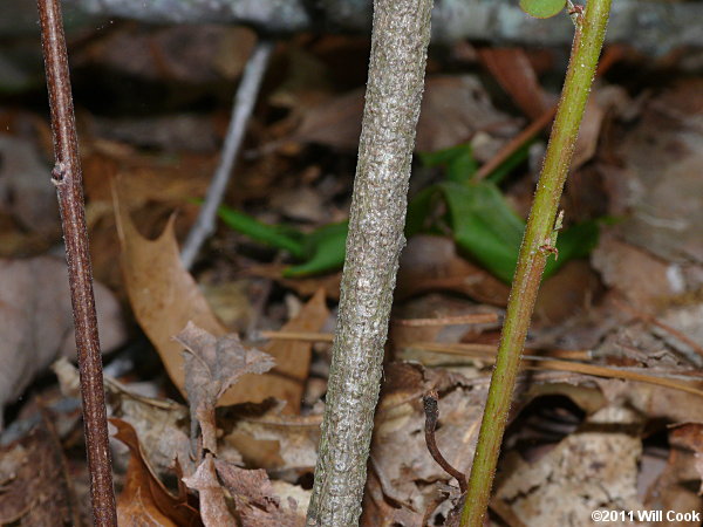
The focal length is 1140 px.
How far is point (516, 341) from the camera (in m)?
0.23
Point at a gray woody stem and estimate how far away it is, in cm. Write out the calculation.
Position in the image: (227, 149)
Edges: (188, 268), (265, 39)
Apparent span = √((265 - 188)² + (268 - 39)²) = 242 px
True span ≈ 8.4 cm
Distance from the camera = focal length × true span / apparent span = 1140 × 8.4 / 242 = 39.6 cm
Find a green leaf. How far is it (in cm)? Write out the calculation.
Position in the image: (505, 231)
Edges: (450, 212), (584, 257)
Apparent span = √((584 - 450)² + (257 - 212)²) = 141 px
True span ≈ 4.5 cm
Distance from the camera = focal length × true span / apparent span = 1140 × 4.5 / 141 = 36.4 cm
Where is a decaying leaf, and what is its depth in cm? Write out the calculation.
Position in the image: (188, 303)
Edges: (115, 207), (300, 392)
Apparent span = √((300 - 115)² + (392 - 207)²) = 262 px
True span ≈ 7.4 cm
Distance from the camera = focal length × true span / apparent span = 1140 × 7.4 / 262 = 32.2 cm
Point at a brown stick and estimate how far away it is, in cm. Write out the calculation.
Position in the image: (431, 440)
Edges: (424, 396), (462, 493)
Apparent span = √((462 - 424)² + (493 - 396)²) = 104 px
True span ≈ 2.1 cm
Distance from the camera = focal length × true span / apparent span = 1140 × 2.1 / 104 = 23.0 cm
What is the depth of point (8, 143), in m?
0.50
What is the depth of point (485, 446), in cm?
23.6
